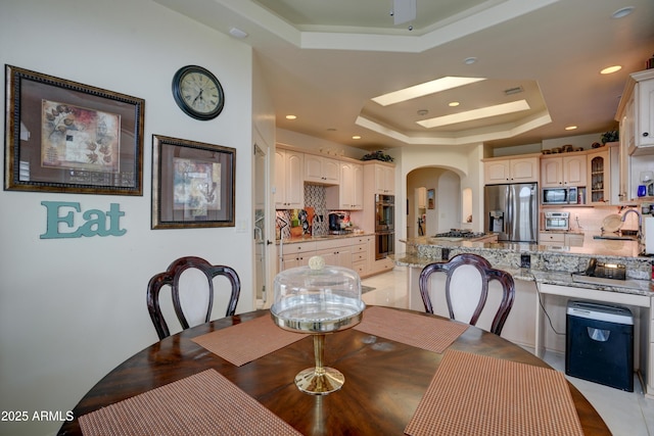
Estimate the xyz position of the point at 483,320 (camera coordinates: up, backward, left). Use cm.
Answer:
(-98, -297, -151)

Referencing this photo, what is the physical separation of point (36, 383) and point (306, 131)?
4668 millimetres

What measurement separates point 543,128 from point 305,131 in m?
3.99

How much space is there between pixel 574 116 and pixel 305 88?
13.3 feet

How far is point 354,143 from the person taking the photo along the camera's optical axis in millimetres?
6426

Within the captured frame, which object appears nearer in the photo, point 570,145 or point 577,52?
point 577,52

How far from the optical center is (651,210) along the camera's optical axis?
2.69m

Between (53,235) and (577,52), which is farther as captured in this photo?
(577,52)

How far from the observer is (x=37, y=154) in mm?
1673

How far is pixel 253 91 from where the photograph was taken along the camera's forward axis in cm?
280

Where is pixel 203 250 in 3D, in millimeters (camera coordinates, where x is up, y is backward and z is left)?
(-254, -2393, 955)

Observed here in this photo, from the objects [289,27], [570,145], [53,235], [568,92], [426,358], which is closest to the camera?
[426,358]

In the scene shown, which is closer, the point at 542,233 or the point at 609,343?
the point at 609,343

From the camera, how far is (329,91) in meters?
3.66

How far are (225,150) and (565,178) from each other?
5.94 meters

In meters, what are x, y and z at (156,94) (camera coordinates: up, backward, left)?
(0.86, -2.15, 1.18)

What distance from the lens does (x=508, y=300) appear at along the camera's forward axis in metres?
1.47

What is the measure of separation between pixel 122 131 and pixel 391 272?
553 centimetres

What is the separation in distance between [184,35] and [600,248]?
396 cm

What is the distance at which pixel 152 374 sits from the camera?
101 centimetres

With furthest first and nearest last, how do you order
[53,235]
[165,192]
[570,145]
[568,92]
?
[570,145], [568,92], [165,192], [53,235]

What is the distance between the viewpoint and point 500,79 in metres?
3.35

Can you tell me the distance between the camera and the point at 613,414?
6.40 feet
